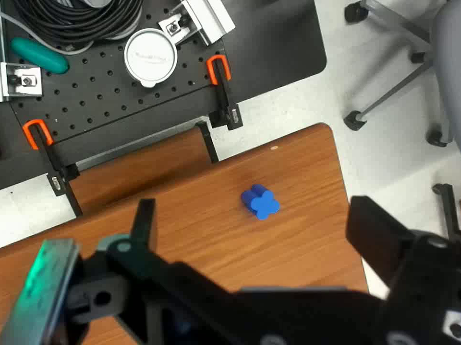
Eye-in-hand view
The breadth of the blue block is about 0.04 metres.
